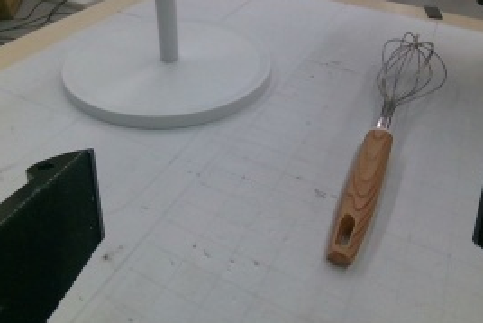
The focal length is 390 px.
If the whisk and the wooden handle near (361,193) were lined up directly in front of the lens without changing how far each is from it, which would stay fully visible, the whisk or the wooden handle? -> the wooden handle
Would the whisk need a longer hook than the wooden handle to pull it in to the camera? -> yes
